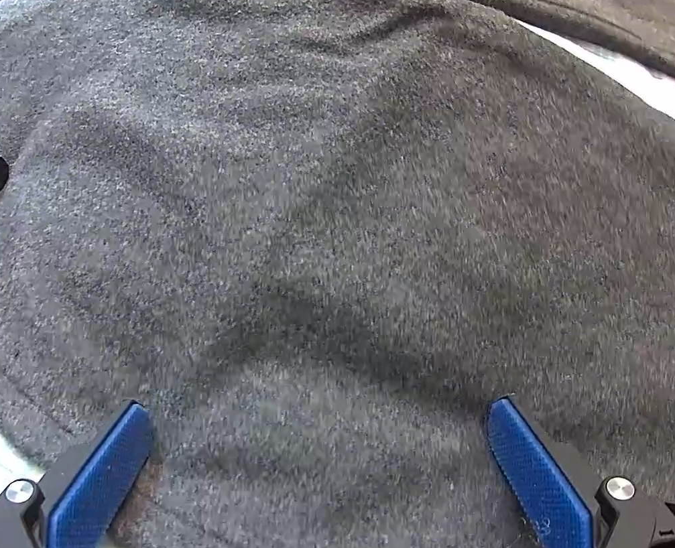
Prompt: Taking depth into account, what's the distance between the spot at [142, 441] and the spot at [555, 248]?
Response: 14.1 centimeters

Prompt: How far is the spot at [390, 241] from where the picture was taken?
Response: 13.0 centimeters

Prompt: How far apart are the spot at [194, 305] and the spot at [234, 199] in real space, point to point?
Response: 3.9 centimeters

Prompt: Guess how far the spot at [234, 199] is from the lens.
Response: 13.8 centimeters

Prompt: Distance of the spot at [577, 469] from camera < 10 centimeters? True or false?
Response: true

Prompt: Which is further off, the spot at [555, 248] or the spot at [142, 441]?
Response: the spot at [555, 248]

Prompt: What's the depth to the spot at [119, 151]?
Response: 14.7 centimeters

